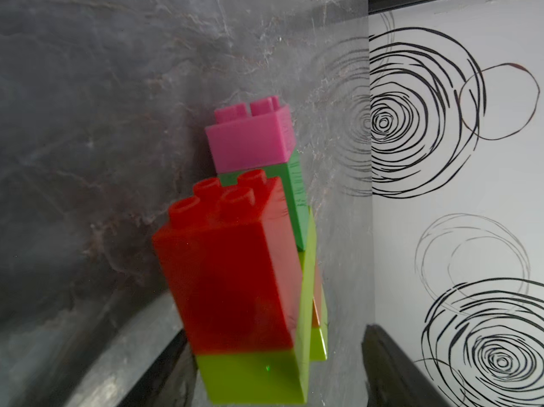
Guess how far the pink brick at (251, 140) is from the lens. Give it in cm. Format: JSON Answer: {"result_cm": 10.7}
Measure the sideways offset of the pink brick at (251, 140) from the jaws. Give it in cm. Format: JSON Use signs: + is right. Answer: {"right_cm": -1.0}
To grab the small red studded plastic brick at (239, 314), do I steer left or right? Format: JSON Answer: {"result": "left"}
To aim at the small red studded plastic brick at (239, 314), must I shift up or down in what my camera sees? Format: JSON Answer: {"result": "up"}
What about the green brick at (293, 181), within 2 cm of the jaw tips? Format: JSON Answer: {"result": false}
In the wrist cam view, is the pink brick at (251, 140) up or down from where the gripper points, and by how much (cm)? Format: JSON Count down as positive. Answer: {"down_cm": -4.8}
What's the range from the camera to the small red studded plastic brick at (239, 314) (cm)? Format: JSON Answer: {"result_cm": 7.3}
